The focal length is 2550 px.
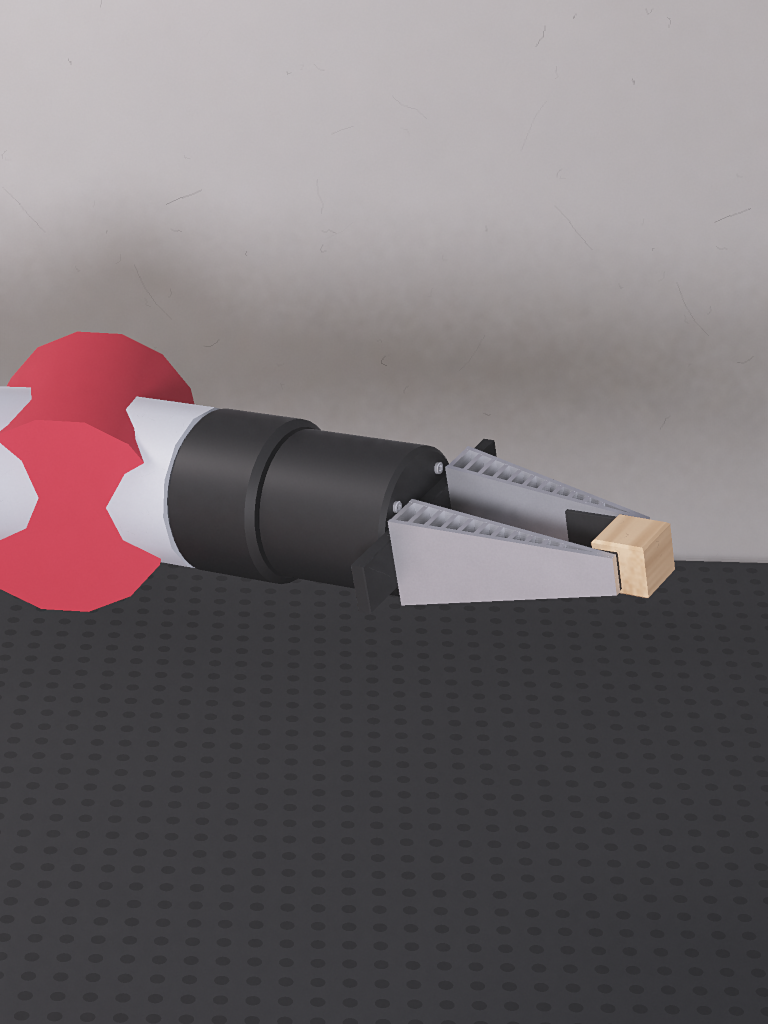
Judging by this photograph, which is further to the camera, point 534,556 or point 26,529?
point 26,529

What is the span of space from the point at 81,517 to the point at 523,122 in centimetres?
51.8

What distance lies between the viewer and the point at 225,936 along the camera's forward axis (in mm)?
1230

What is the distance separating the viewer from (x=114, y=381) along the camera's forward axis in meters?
1.114

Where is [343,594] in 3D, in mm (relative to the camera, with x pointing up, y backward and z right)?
(-50, -1551, -25)

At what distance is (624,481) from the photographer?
160.4 cm

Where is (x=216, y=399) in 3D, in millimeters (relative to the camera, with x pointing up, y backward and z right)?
(69, -1574, -103)

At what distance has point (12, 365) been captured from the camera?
156.1 cm

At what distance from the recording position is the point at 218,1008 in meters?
1.179

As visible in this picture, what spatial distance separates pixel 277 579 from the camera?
107.2 centimetres

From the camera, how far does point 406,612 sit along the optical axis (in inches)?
60.39

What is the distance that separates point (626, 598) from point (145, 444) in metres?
0.551

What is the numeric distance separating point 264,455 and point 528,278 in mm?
524

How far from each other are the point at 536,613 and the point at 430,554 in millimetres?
538

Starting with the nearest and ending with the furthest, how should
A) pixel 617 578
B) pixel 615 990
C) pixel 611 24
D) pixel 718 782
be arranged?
pixel 617 578 → pixel 615 990 → pixel 718 782 → pixel 611 24

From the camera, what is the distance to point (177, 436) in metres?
1.074

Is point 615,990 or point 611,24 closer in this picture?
point 615,990
